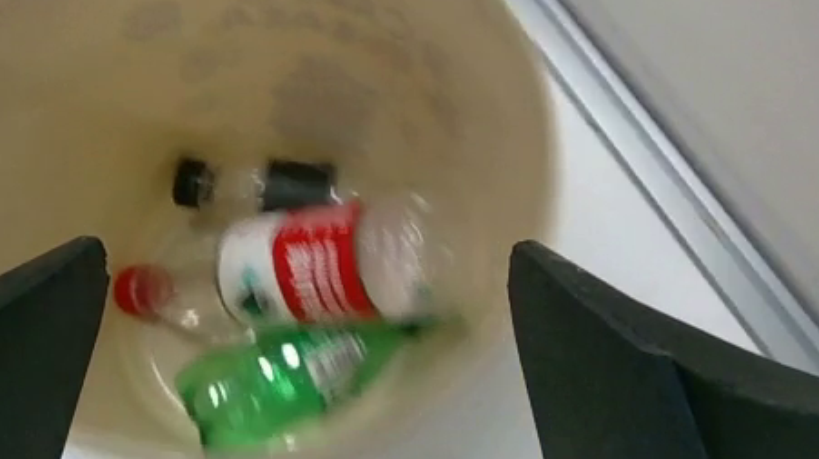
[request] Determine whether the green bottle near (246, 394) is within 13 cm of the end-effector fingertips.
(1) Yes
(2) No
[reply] (2) No
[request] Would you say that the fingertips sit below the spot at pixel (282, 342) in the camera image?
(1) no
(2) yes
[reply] (1) no
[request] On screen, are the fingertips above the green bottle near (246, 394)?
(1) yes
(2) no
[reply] (1) yes
